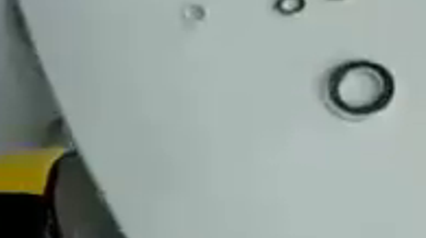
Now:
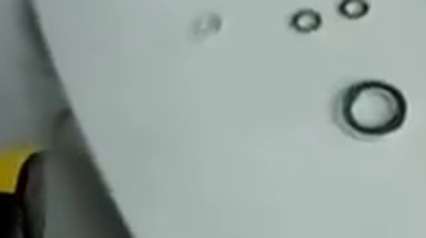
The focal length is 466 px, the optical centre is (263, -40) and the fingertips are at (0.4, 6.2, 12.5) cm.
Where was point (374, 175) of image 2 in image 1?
[362, 158]
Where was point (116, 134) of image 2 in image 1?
[105, 128]
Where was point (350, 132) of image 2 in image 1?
[337, 113]
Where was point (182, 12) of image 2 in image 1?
[168, 1]
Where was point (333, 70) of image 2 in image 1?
[318, 52]
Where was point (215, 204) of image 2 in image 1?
[203, 193]
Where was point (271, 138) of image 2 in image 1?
[258, 123]
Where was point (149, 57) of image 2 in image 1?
[135, 48]
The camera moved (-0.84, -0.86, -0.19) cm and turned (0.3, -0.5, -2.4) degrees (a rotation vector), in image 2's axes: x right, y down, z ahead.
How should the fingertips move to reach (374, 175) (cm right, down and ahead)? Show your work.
Same point in image 1: (362, 158)
Lens distortion: too large to triangulate
Depth by eye ≈ 19.6 cm
Right of the camera ≈ 5.2 cm
Down from the camera ≈ 10.0 cm
From the fingertips = (right, down, depth) - fingertips = (5.2, 10.0, 19.6) - (0.4, 6.2, 12.5) = (4.8, 3.8, 7.1) cm
Is that point where the fingertips would close? no
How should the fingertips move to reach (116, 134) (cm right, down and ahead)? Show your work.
Same point in image 1: (105, 128)
Lens distortion: too large to triangulate
Depth by eye ≈ 24.4 cm
Right of the camera ≈ -8.3 cm
Down from the camera ≈ 9.9 cm
From the fingertips = (right, down, depth) - fingertips = (-8.3, 9.9, 24.4) - (0.4, 6.2, 12.5) = (-8.7, 3.7, 11.9) cm
Is that point where the fingertips would close? no
